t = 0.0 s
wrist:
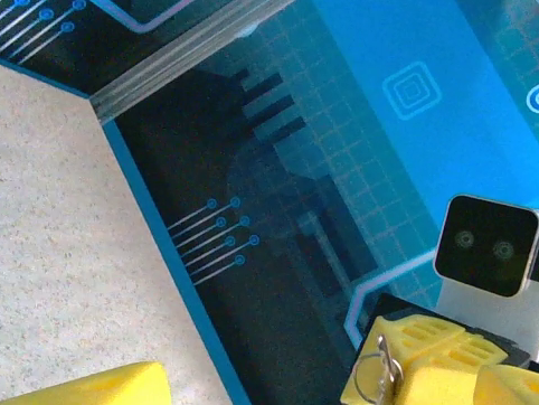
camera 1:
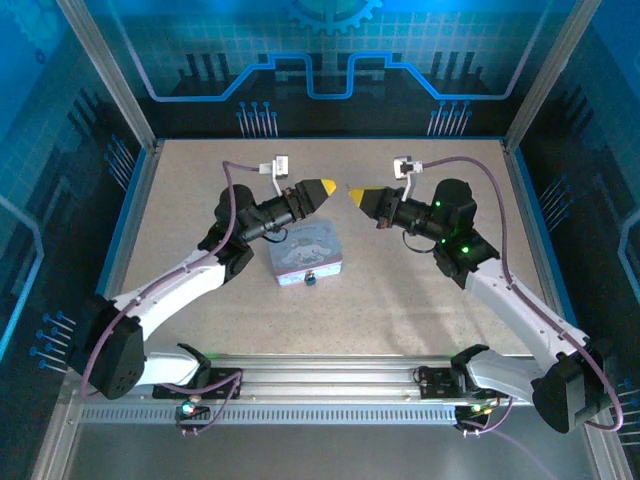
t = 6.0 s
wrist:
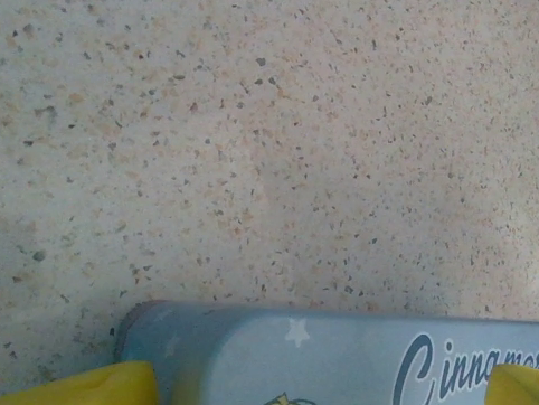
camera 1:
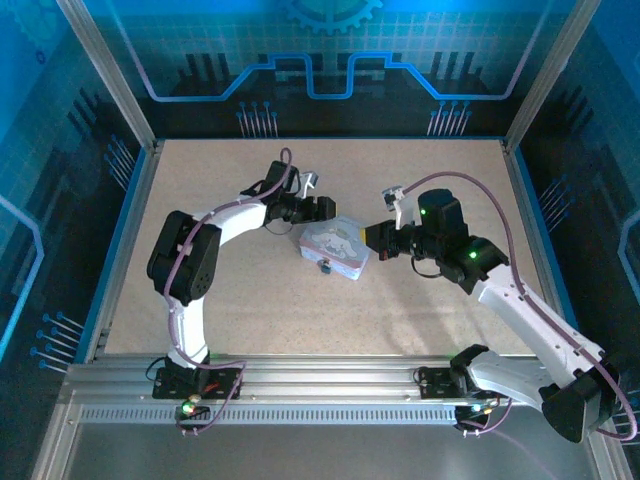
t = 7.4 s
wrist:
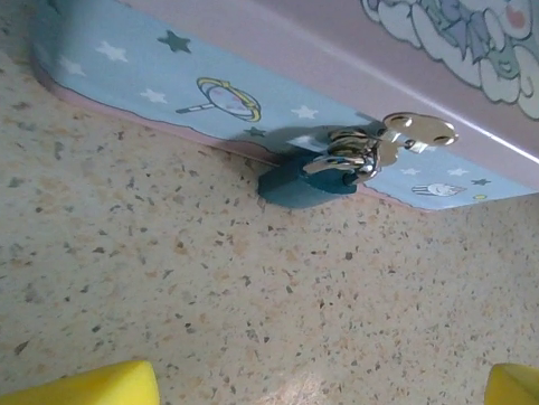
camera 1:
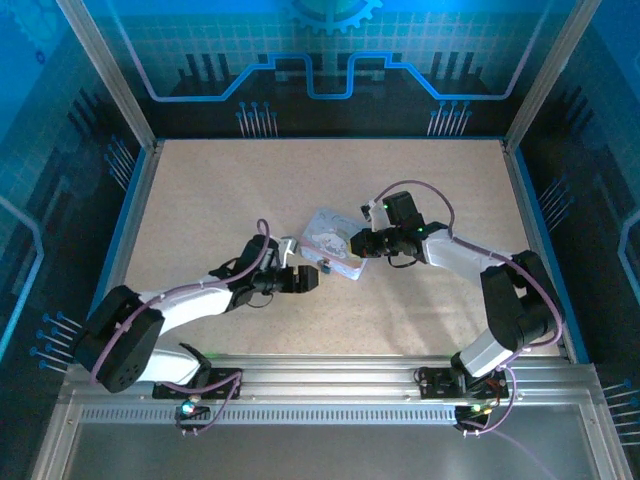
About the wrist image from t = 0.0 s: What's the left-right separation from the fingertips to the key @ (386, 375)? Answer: 19 mm right
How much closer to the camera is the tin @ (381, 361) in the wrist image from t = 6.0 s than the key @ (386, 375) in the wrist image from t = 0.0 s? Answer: 23 mm
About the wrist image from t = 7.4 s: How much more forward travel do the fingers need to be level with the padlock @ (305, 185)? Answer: 58 mm
